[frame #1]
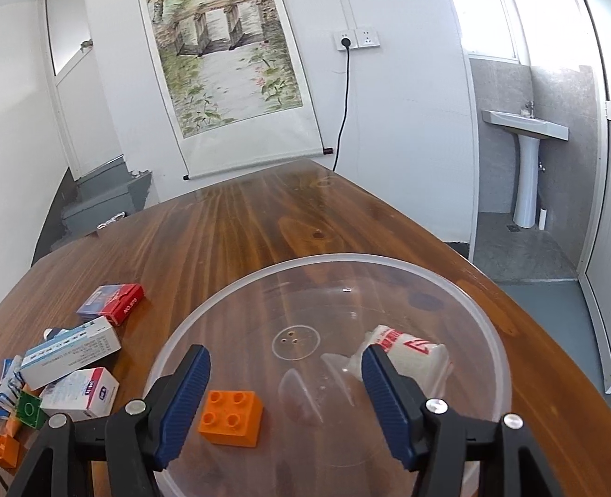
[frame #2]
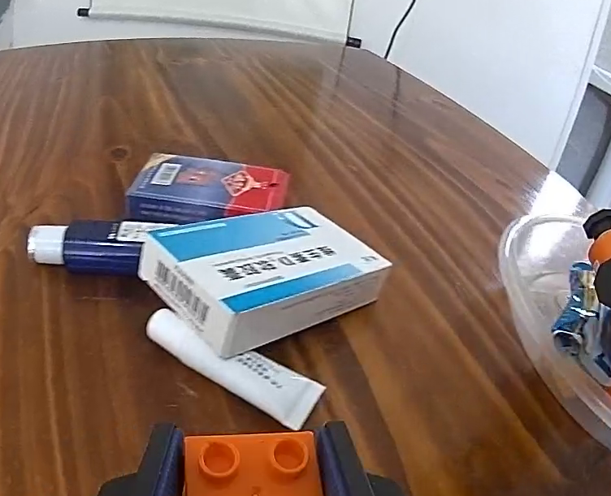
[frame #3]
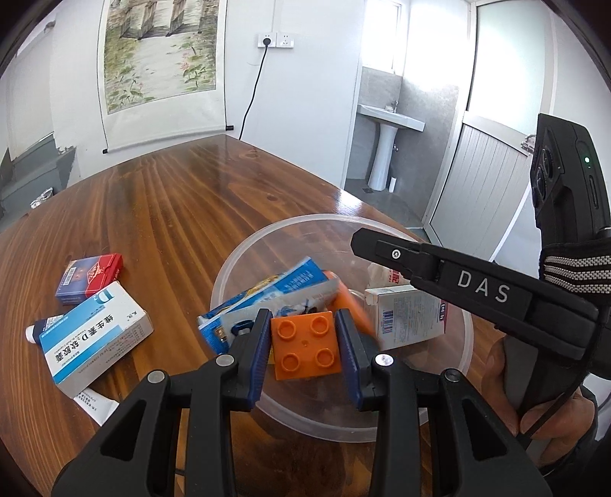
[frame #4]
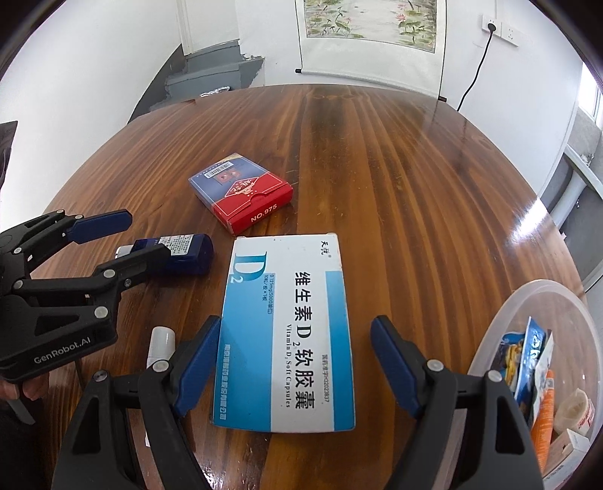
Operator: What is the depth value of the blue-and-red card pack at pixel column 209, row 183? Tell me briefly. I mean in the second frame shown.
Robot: About 29.9 cm.
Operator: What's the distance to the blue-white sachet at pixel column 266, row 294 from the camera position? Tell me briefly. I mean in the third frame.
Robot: Approximately 14.1 cm.
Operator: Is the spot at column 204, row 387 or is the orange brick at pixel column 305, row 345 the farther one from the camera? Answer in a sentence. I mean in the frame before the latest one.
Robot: The orange brick at pixel column 305, row 345, it's more distant.
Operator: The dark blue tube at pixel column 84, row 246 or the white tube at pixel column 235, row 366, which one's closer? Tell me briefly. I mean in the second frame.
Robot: The white tube.
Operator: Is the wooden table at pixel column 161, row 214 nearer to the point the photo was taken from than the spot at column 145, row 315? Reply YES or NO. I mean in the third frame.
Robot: NO
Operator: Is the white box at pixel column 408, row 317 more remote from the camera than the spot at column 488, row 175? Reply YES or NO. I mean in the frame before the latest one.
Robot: NO
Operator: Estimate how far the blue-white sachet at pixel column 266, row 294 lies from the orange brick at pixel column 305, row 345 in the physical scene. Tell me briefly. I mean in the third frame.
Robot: Straight line: 4.8 cm.
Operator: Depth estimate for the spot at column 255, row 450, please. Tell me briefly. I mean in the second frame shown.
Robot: About 10.3 cm.
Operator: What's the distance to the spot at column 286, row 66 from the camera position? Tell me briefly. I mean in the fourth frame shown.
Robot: Looks like 98.1 cm.
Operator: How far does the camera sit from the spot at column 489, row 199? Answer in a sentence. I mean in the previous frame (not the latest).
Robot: It's 91.5 cm away.
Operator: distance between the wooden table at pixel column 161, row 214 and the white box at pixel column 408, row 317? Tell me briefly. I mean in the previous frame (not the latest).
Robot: Around 34.5 cm, point to point.
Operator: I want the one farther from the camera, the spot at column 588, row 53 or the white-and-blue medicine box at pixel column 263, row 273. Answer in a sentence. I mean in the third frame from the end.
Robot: The spot at column 588, row 53 is the more distant one.
